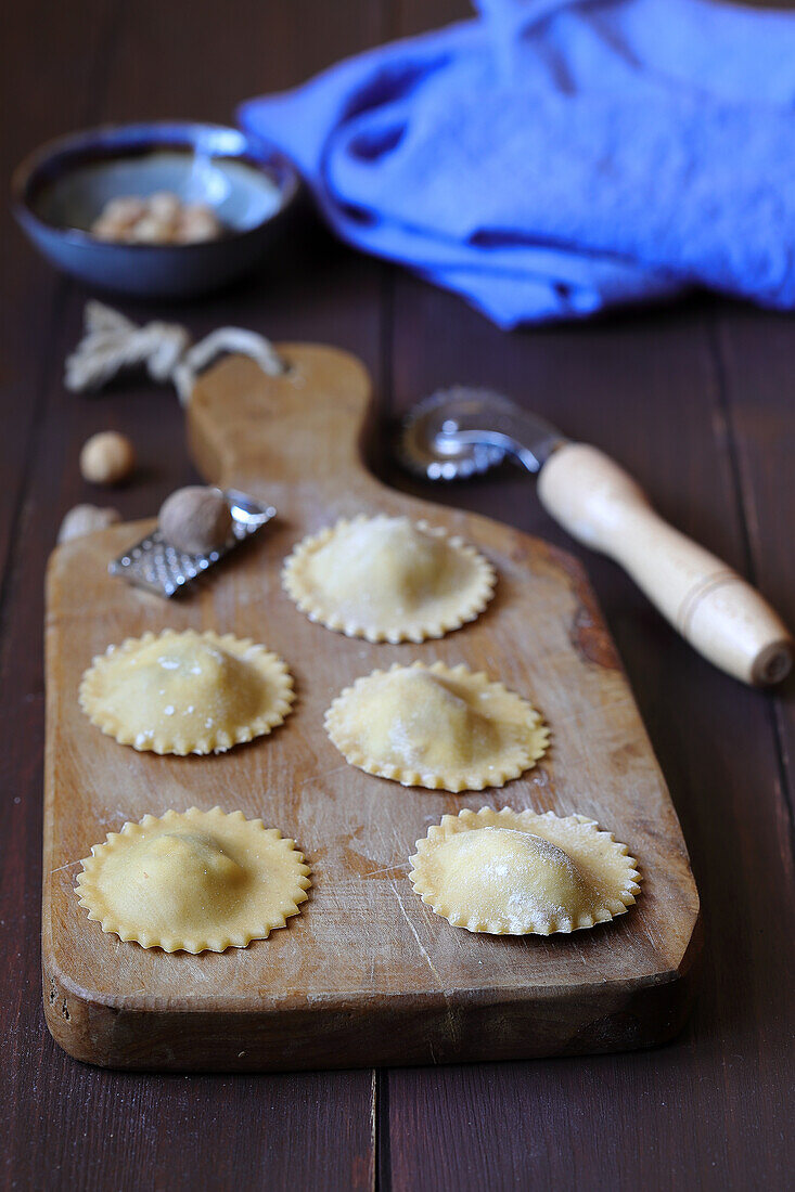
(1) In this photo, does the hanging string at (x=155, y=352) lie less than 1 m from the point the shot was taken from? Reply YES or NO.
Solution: YES
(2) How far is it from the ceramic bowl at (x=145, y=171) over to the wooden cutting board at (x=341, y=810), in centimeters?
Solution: Around 38.9 cm, point to point.
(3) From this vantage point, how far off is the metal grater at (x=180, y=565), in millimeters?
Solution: The metal grater at (x=180, y=565) sits about 612 mm away.
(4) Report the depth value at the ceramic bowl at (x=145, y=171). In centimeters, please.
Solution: Estimated at 82.6 cm.
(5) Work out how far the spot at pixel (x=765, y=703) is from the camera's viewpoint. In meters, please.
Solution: I'd say 0.607 m.
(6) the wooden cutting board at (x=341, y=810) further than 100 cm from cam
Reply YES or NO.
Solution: NO
